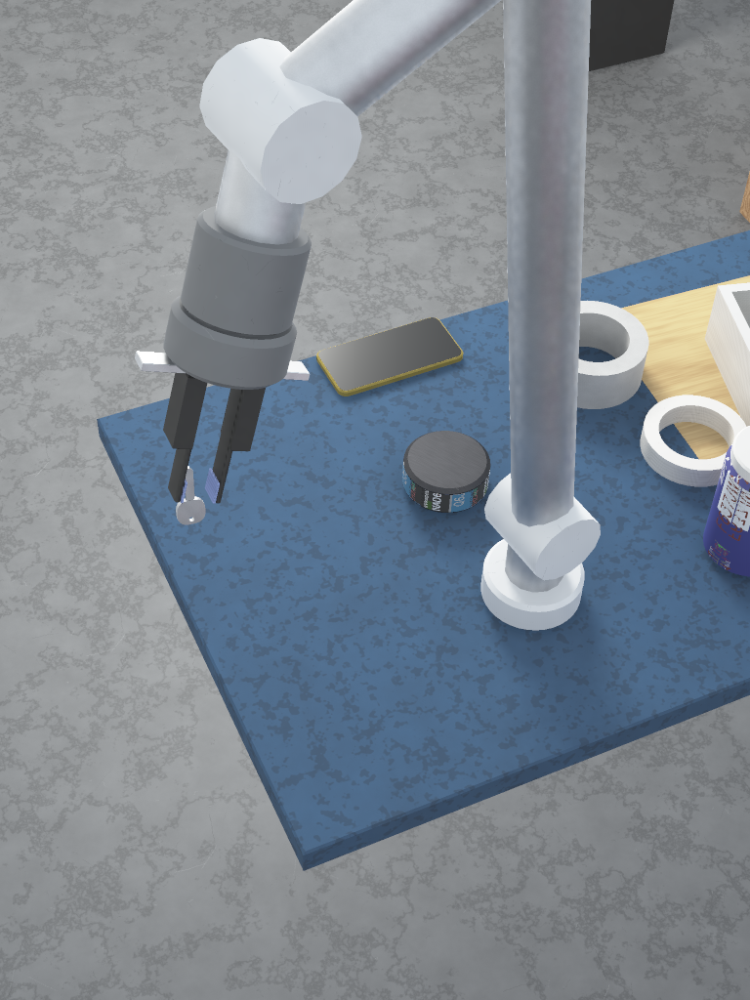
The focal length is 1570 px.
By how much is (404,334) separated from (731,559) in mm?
439

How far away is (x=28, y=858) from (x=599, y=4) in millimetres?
2147

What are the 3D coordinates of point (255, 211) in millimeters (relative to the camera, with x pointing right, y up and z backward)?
(-74, 178, -966)

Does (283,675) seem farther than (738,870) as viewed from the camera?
No

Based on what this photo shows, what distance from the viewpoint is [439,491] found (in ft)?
4.91

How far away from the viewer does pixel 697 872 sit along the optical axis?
213.0cm

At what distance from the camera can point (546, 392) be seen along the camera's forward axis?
3.964 ft

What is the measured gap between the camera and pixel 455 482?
150.2 cm

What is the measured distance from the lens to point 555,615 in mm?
1414

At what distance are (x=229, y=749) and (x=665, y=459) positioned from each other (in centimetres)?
94.1

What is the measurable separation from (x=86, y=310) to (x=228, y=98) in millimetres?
1963

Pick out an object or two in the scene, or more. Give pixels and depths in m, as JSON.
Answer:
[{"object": "can", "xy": [445, 471], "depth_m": 1.512}]

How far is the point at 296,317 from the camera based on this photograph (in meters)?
2.86

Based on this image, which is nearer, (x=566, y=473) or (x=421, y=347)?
(x=566, y=473)

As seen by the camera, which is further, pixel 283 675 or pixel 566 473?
pixel 283 675

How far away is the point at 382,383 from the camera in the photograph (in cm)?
163.3

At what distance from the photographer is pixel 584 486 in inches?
61.04

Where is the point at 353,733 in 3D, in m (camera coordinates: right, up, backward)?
(-0.019, -0.202, -1.350)
